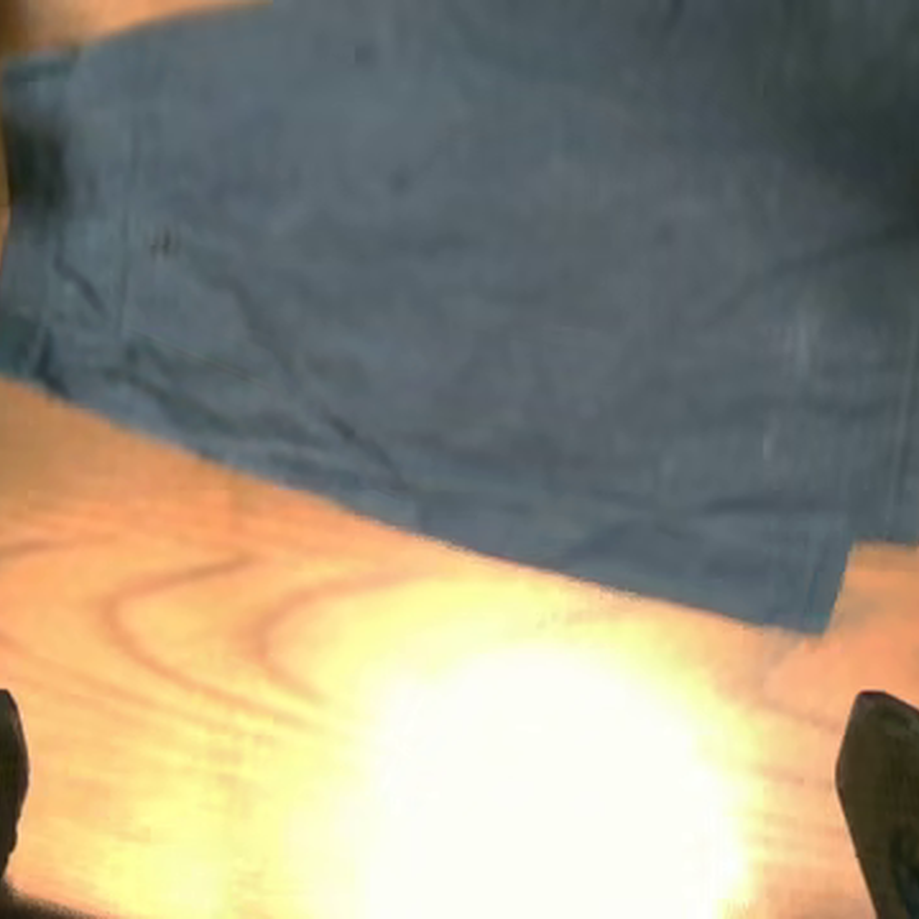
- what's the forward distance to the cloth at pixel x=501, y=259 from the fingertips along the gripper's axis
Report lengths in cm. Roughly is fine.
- 33 centimetres.
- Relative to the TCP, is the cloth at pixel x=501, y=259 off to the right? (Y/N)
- Y.
